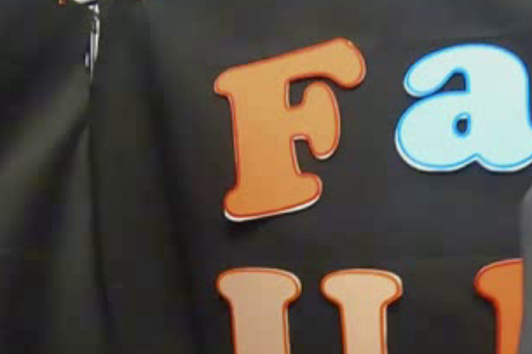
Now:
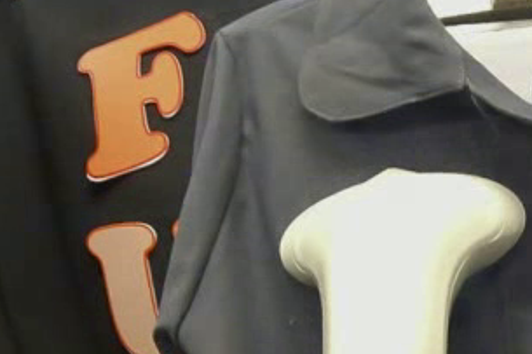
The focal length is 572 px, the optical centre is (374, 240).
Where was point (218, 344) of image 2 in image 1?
out of view
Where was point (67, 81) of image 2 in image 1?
[200, 101]
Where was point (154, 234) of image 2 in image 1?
[299, 287]
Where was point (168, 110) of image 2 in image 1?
[322, 151]
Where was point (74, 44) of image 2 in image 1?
[209, 60]
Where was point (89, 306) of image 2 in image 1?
[207, 343]
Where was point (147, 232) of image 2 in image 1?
[291, 282]
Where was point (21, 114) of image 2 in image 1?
[145, 131]
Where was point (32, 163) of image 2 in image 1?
[154, 186]
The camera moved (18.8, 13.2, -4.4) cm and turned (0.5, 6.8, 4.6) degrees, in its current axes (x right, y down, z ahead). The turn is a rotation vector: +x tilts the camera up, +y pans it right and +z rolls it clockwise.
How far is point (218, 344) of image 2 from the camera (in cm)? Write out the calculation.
Same point in image 1: out of view, so can't triangulate
Estimated depth ~ 28.6 cm
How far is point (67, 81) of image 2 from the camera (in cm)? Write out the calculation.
Same point in image 1: (200, 101)
Lens distortion: too large to triangulate
Estimated depth ~ 117.8 cm
